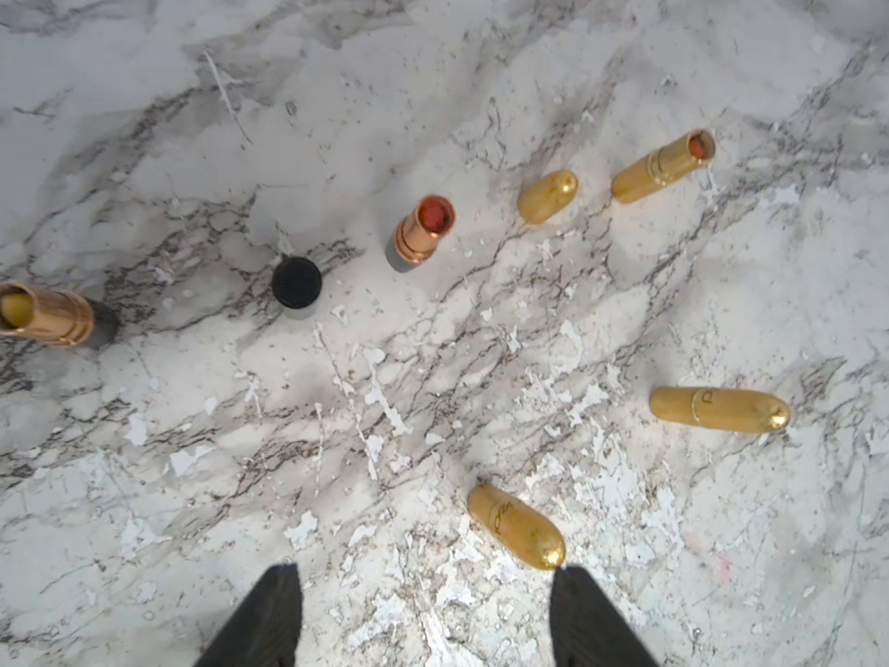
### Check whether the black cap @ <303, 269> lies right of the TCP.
no

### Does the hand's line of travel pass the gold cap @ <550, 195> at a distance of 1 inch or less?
no

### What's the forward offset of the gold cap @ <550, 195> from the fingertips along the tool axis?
17.8 centimeters

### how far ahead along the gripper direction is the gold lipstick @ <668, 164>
18.3 centimeters

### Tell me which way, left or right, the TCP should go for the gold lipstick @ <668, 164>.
right

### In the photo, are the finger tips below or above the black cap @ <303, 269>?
below

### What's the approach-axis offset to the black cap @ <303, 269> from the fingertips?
11.8 centimeters

